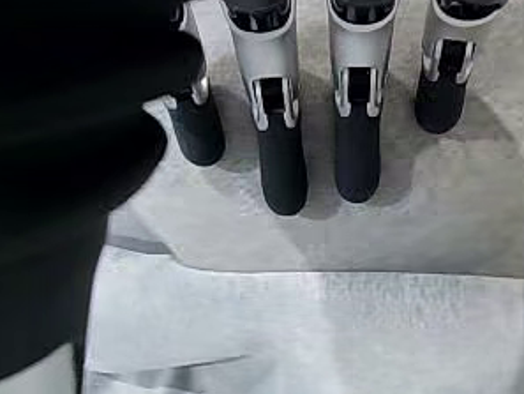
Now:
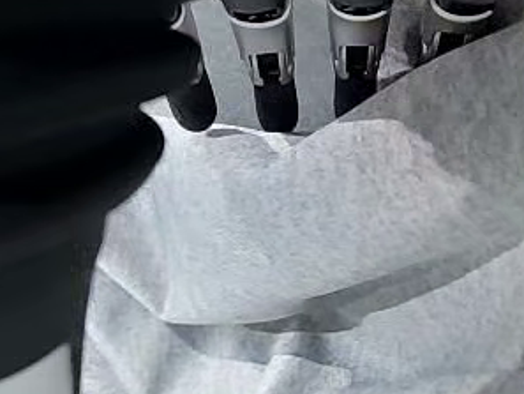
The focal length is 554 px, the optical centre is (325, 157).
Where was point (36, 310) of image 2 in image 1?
on the gripper
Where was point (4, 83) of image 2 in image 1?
on the gripper
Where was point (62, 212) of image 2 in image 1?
on the gripper
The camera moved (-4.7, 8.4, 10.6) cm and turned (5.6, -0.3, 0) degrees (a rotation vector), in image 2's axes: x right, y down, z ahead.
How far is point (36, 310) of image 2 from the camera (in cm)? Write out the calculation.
Same point in image 1: it moves with the camera, so can't triangulate
Depth ≈ 6.3 cm
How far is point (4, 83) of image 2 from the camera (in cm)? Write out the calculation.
Same point in image 1: it moves with the camera, so can't triangulate
Depth ≈ 5.0 cm
